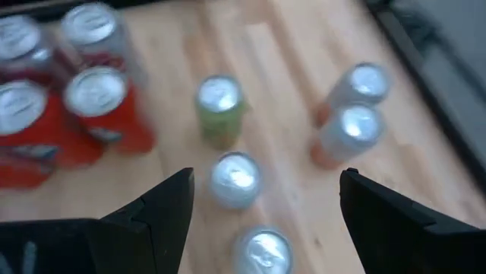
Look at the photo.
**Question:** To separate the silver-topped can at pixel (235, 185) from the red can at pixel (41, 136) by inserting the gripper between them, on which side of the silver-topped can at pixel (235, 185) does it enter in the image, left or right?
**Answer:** Left.

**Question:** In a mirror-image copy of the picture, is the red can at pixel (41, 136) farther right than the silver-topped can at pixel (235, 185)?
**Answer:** Yes.

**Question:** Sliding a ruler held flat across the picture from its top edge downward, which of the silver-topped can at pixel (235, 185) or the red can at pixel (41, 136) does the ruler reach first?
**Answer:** The red can.

